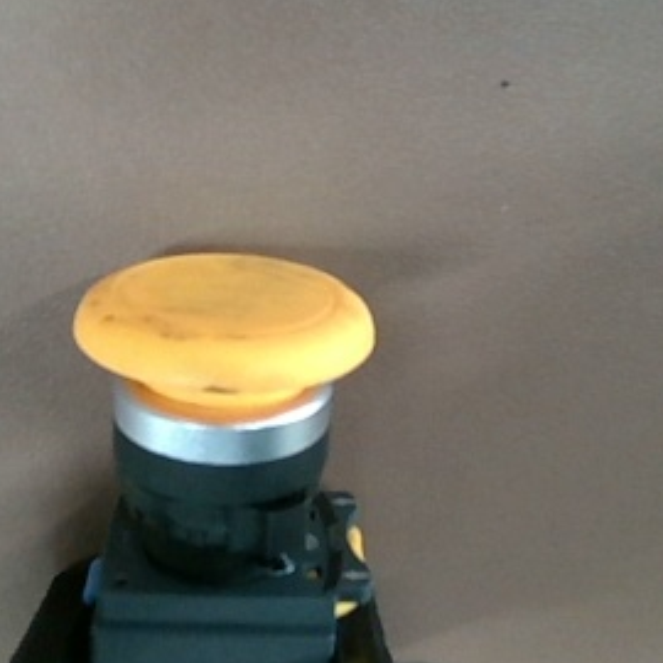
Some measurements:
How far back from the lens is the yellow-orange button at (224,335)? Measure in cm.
11.6cm
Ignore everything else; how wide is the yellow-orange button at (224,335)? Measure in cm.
3.8cm
